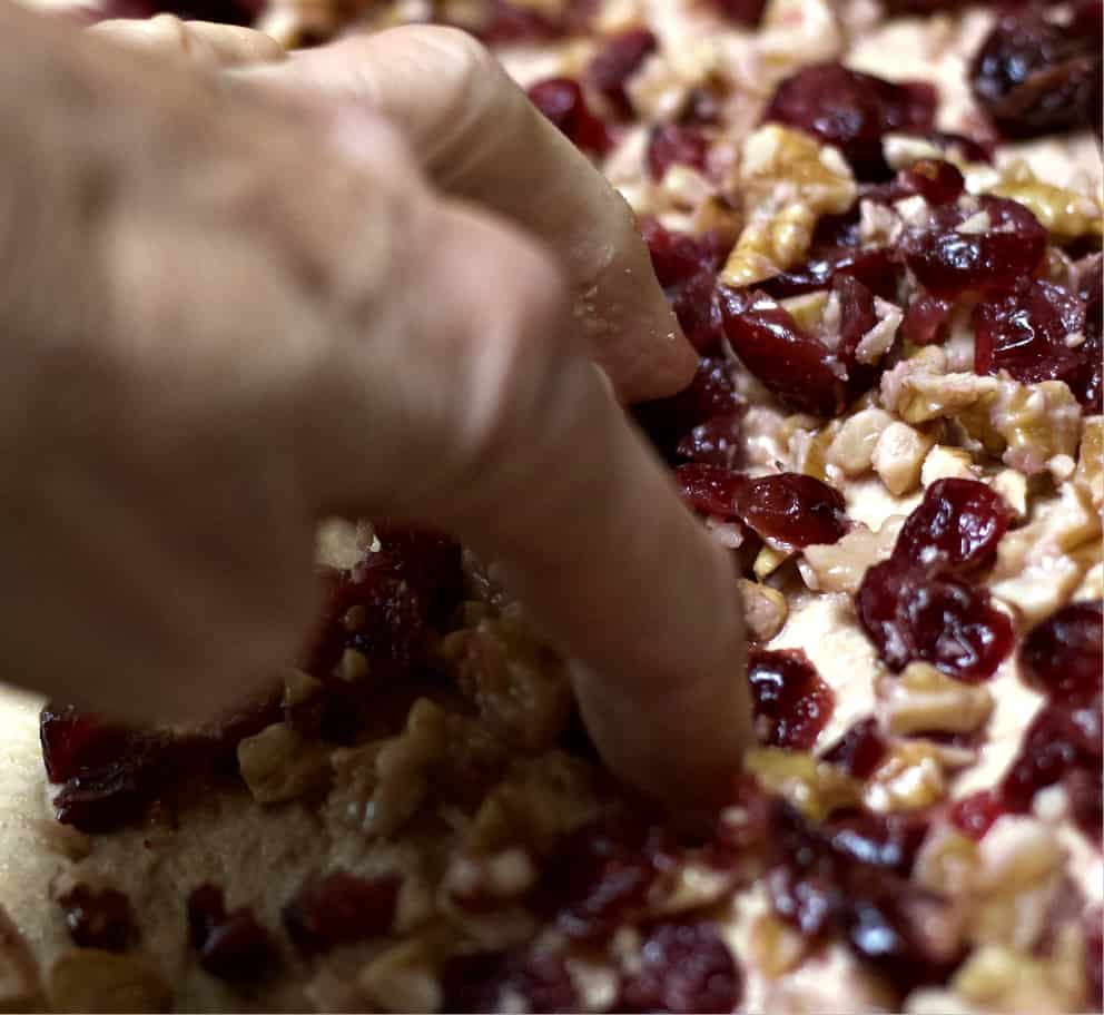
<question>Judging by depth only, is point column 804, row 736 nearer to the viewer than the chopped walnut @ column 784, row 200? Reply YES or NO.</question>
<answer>YES</answer>
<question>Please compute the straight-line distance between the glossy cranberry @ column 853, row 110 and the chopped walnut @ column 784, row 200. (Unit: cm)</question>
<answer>approximately 1.6 cm</answer>
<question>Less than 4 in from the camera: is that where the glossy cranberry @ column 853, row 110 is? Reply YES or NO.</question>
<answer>NO</answer>
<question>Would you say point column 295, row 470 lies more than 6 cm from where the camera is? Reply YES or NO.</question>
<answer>YES</answer>
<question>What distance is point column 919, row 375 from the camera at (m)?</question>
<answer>approximately 0.194 m</answer>
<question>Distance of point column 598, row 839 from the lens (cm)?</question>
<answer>approximately 16.9 cm</answer>
